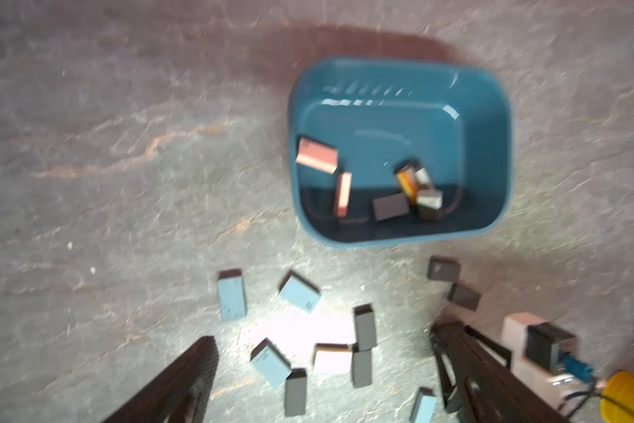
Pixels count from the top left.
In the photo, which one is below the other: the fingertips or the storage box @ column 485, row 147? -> The fingertips appear below the storage box @ column 485, row 147 in the photo.
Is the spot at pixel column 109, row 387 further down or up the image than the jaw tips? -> In the image, the spot at pixel column 109, row 387 appears further down.
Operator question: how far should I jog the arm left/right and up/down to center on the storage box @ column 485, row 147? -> Just 18.7 centimeters right and 2.1 centimeters up.
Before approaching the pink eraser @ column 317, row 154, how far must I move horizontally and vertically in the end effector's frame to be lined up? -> To line the gripper up with the pink eraser @ column 317, row 154 in its own frame, it should move 1.7 centimeters left and 2.1 centimeters up.
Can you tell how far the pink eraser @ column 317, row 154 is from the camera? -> The camera is 26.2 centimeters from the pink eraser @ column 317, row 154.
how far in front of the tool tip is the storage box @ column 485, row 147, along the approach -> Roughly 23.1 centimeters.
